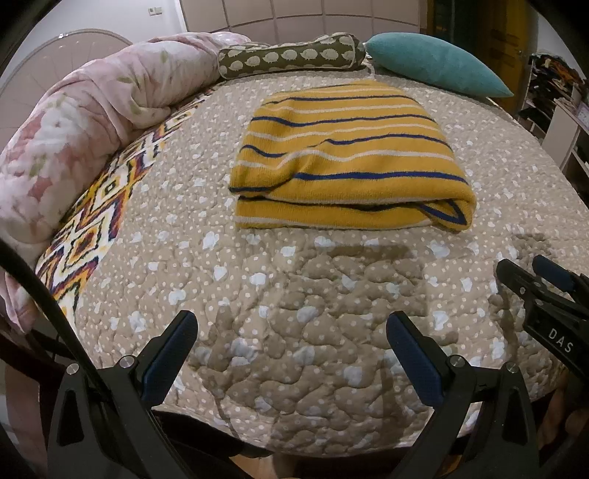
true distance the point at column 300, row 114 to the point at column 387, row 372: 23.4 cm
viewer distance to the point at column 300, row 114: 20.2 cm
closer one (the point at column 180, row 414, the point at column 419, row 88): The point at column 180, row 414
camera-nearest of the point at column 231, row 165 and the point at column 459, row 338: The point at column 459, row 338
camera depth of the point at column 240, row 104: 37.9 cm
